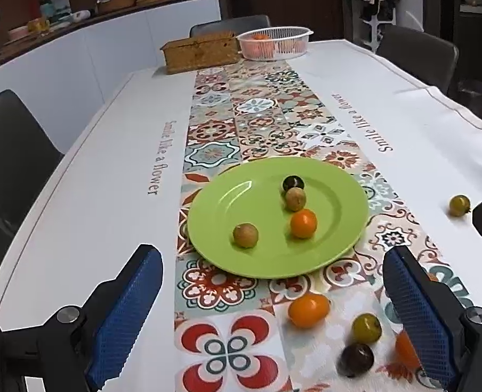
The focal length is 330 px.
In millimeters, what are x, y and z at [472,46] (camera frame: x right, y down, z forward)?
(1554, -978, 1630)

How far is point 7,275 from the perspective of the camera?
0.378 metres

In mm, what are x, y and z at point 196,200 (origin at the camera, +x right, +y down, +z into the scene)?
(-58, 6, 426)

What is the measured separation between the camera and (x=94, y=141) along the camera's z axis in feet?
2.283

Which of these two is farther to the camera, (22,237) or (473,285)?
(22,237)

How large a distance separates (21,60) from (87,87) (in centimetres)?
64.7

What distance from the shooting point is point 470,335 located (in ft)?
0.212

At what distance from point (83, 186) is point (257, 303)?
15.68 inches

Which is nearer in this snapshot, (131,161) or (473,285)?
(473,285)

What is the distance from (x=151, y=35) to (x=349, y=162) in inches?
70.07

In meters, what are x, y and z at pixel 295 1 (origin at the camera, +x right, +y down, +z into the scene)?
(0.387, -1.462, 2.135)

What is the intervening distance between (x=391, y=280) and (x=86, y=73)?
2050mm

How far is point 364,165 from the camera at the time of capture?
18.32 inches

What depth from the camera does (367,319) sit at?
247 mm

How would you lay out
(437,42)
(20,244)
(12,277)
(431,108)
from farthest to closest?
(437,42) > (431,108) > (20,244) > (12,277)

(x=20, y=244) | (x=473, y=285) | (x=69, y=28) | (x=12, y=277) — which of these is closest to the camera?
(x=473, y=285)

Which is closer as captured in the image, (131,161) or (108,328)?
(108,328)

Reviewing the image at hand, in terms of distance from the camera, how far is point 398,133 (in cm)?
52.1

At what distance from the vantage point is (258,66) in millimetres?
965

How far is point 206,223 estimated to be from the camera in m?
0.396

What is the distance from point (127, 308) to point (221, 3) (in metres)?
2.151

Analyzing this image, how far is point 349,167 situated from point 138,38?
1818 millimetres

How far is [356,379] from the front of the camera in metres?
0.229
